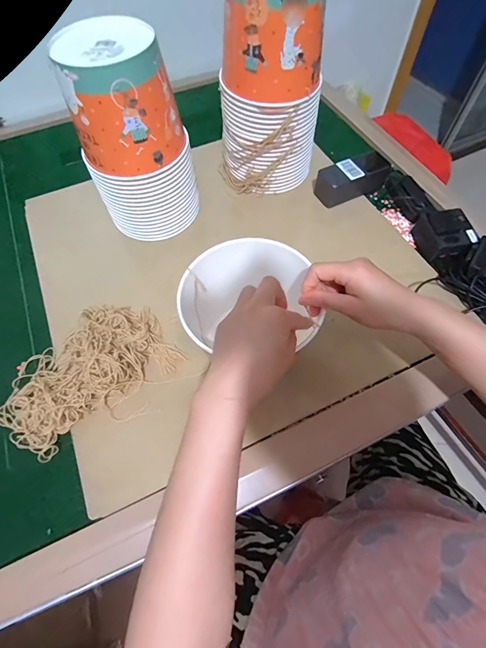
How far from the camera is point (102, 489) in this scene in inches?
15.79

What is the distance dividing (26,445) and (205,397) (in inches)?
11.97

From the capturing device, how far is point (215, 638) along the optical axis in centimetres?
23.3

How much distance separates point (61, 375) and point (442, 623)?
0.479 m

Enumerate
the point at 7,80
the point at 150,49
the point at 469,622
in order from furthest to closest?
the point at 7,80
the point at 150,49
the point at 469,622

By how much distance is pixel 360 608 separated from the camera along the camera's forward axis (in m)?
0.312

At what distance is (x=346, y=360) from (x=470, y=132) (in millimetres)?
2060

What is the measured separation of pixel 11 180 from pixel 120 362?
0.540 m

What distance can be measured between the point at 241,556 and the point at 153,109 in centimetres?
63.5

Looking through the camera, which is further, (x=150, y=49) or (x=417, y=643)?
(x=150, y=49)

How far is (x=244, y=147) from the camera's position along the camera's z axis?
0.565m

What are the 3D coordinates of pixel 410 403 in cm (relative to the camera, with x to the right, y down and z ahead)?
(23.1, 11.0, 45.7)

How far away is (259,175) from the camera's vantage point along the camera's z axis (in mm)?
598

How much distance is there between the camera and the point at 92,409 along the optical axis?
442 millimetres

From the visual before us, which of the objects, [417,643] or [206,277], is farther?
[206,277]

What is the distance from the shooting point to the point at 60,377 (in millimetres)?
455

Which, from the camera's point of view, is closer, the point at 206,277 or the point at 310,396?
the point at 206,277

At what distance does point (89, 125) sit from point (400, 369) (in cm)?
52.8

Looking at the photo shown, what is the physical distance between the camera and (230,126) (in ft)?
1.808

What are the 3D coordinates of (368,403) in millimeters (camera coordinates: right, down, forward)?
(179, 114, 474)

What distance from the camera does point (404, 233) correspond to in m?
0.594

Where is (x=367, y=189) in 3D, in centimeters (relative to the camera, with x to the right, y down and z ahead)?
(24.7, -26.7, 65.8)

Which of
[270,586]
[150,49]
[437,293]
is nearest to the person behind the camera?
[150,49]
